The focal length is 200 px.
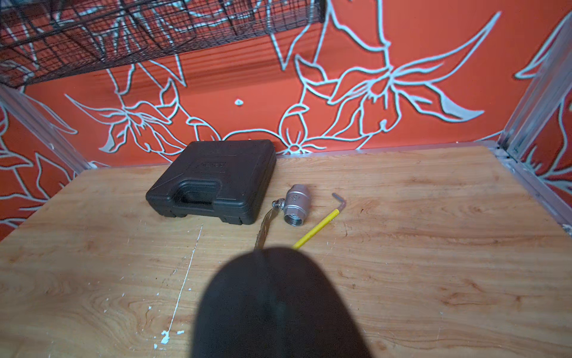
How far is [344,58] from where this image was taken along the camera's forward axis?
0.39 meters

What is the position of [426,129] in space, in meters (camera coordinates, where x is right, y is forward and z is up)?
(0.330, 0.450, 0.096)

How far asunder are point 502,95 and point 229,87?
1.815 feet

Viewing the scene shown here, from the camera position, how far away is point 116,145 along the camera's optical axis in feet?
2.05

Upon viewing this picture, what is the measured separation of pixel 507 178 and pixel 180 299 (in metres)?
0.58

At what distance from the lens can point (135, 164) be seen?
66.6cm

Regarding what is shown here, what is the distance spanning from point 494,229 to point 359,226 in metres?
0.19

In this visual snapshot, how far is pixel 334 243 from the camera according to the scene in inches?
12.91

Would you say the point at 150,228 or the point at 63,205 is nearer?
the point at 150,228

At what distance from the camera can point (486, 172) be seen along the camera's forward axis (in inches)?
14.45

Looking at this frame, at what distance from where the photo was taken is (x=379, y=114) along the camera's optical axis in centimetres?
44.4

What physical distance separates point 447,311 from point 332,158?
31.1 centimetres

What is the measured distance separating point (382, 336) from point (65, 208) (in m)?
0.77

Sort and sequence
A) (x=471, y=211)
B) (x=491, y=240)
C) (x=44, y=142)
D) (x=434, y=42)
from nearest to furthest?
(x=491, y=240), (x=471, y=211), (x=434, y=42), (x=44, y=142)

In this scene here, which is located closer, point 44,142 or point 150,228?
point 150,228

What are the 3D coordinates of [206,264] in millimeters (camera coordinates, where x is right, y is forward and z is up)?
(-128, 346, -144)

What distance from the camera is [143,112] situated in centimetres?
53.5

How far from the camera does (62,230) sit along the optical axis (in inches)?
18.93

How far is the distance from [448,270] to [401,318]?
0.312 feet

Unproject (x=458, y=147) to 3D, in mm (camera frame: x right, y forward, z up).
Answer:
(376, 422, 53)

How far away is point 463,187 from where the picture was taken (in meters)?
0.35

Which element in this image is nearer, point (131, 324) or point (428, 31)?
point (131, 324)

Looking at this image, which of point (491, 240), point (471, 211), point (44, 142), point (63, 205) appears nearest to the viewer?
point (491, 240)
